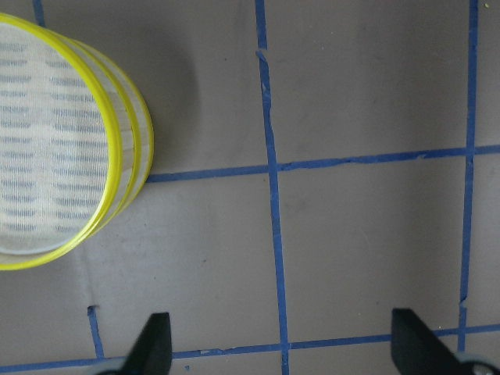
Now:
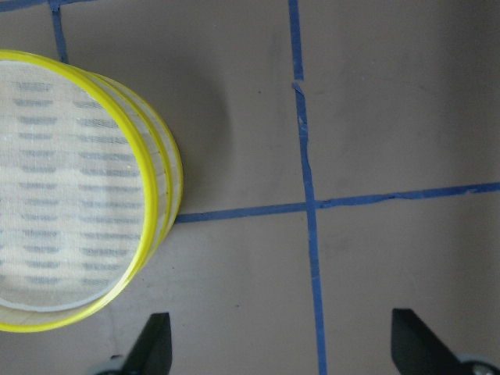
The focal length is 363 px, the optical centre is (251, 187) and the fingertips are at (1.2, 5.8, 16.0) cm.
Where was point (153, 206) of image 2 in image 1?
[117, 159]
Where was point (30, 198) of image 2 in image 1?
[7, 151]
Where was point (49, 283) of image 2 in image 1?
[26, 229]
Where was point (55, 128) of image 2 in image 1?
[30, 86]
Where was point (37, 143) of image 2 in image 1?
[13, 100]
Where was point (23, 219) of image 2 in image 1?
[2, 170]
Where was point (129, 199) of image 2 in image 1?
[98, 153]
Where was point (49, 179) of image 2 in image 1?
[25, 133]
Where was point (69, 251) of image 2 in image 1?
[44, 201]
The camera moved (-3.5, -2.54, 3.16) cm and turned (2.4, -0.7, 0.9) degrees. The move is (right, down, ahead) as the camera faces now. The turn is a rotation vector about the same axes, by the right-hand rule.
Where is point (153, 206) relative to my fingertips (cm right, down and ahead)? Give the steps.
In image 1: (117, 159)
Lens distortion: small
With the camera's turn undone = (117, 159) rotated by (-2.4, 0.7, -0.9) degrees = (122, 176)
Shift in x = 122 - 153 = -31 px
Pixels from centre = 122 - 251 = -129 px
Depth = (focal length * move right - pixels from centre * move ahead) / shift = (363 * (-3.5) - (-129) * 3.16) / (-31) = (-1270.5 - (-407.64)) / (-31) = -862.86 / (-31) = 27.8 cm
Right of the camera = (x - centre x) * depth / focal length = (153 - 251) * 27.8 / 363 = -7.5 cm
Down from the camera = (y - centre y) * depth / focal length = (206 - 187) * 27.8 / 363 = 1.5 cm
Offset = (right, down, depth) - fingertips = (-7.5, 1.5, 27.8) - (1.2, 5.8, 16.0) = (-8.7, -4.3, 11.8) cm
If I closed now, would that point be between the fingertips? no
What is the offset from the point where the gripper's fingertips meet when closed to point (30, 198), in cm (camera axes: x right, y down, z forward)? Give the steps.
In image 1: (7, 151)
Lens distortion: small
With the camera's turn undone = (7, 151) rotated by (-2.4, 0.7, -0.9) degrees = (14, 170)
Shift in y = 170 - 198 = -28 px
Pixels from centre = 170 - 187 = -17 px
Depth = (focal length * move down - pixels from centre * move ahead) / shift = (363 * (-2.54) - (-17) * 3.16) / (-28) = (-922.02 - (-53.72)) / (-28) = -868.3 / (-28) = 31.0 cm
Right of the camera = (x - centre x) * depth / focal length = (30 - 251) * 31.0 / 363 = -18.9 cm
Down from the camera = (y - centre y) * depth / focal length = (198 - 187) * 31.0 / 363 = 0.9 cm
Offset = (right, down, depth) - fingertips = (-18.9, 0.9, 31.0) - (1.2, 5.8, 16.0) = (-20.1, -4.9, 15.0) cm
If I closed now, would that point be between the fingertips? no
